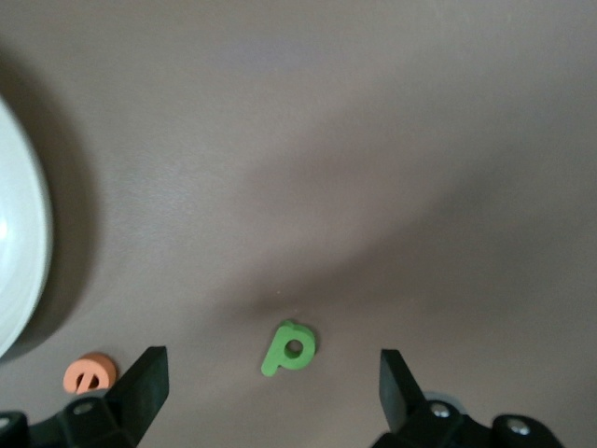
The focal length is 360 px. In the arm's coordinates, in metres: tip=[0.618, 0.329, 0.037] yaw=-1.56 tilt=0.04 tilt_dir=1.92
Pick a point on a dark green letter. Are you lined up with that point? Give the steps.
Dark green letter: at (288, 345)
Going straight down, the gripper lands at: (282, 325)
Offset right in the picture ≈ 0.003 m
Offset up in the picture ≈ -0.015 m
Picture right, in the arm's axes = (cos(yaw), sin(yaw)) = (cos(-1.56), sin(-1.56)) = (0.011, -1.000)
Picture up, in the arm's axes = (-sin(yaw), cos(yaw)) = (1.000, 0.011)
Move = offset right × picture right + offset up × picture up = 0.003 × (0.011, -1.000) + (-0.015) × (1.000, 0.011) = (-0.015, -0.003) m
Target = tip + move = (0.618, 0.329) + (-0.015, -0.003) = (0.603, 0.326) m
Length of the move = √((-0.015)² + (-0.003)²) = 0.015 m
Lined up (within 0.02 m)? 0.015 < 0.02, so yes
